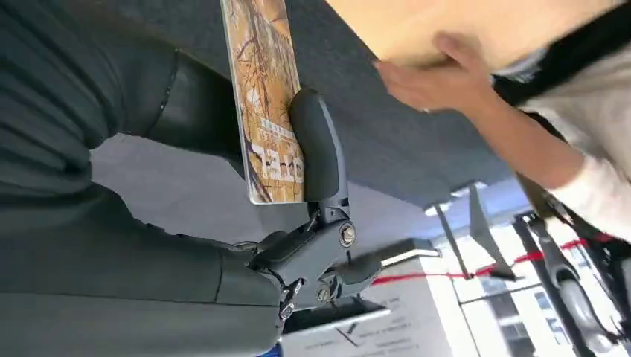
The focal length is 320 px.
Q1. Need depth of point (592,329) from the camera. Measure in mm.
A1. around 1357 mm

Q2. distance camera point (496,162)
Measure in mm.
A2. around 2860 mm

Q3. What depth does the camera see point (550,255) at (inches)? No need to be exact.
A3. around 59 in

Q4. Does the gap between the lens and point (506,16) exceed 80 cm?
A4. no

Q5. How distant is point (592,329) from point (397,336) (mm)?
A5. around 3800 mm

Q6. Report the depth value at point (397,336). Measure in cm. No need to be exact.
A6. around 476 cm

